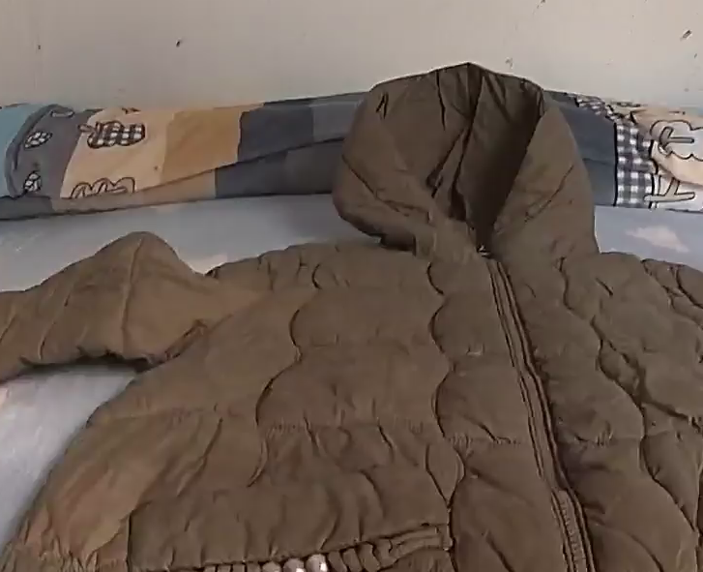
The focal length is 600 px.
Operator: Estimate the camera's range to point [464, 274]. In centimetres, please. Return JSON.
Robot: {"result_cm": 51.9}
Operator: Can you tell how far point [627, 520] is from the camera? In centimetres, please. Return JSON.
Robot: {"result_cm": 23.2}
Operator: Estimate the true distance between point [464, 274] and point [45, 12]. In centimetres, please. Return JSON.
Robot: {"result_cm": 129.7}
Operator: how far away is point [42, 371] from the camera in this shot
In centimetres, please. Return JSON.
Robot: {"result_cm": 44.3}
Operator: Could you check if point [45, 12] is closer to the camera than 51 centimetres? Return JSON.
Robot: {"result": false}
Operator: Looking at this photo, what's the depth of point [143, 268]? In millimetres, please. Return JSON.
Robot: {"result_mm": 457}
